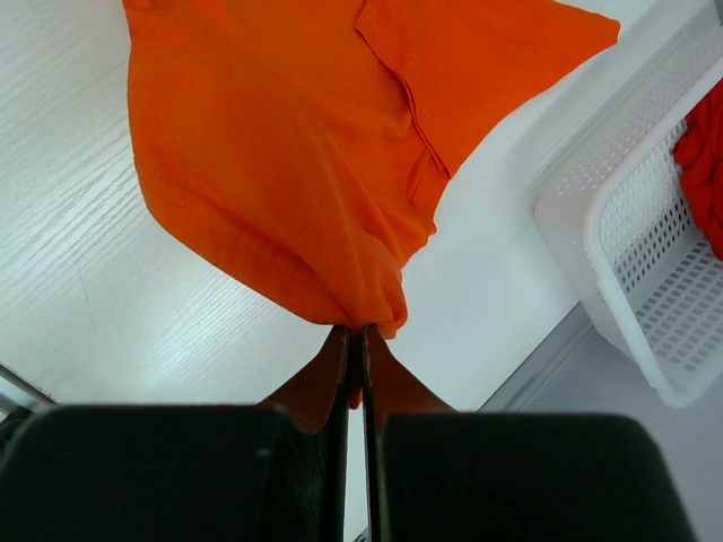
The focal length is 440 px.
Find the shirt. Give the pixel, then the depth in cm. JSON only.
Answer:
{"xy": [281, 146], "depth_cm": 22.3}

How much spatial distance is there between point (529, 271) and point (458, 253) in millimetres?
87

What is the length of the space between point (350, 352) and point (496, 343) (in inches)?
14.33

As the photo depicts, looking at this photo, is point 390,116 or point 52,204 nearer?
point 52,204

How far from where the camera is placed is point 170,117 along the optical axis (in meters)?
0.215

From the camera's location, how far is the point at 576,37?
0.374m

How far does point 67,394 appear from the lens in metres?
0.310

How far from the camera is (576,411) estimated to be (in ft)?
1.604

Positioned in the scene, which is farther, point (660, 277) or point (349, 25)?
point (660, 277)

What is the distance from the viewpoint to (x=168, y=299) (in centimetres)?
32.2

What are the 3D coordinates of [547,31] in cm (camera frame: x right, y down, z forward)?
(15.4, -20.0, 36.6)

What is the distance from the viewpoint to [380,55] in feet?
1.079

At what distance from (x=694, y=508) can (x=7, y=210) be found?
56.3cm

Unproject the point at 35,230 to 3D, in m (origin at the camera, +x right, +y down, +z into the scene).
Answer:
(-0.212, -0.026, 0.284)

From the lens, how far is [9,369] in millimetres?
294

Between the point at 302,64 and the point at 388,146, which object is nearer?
the point at 302,64

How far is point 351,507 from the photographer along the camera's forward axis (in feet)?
0.264

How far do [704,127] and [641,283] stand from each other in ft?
0.568
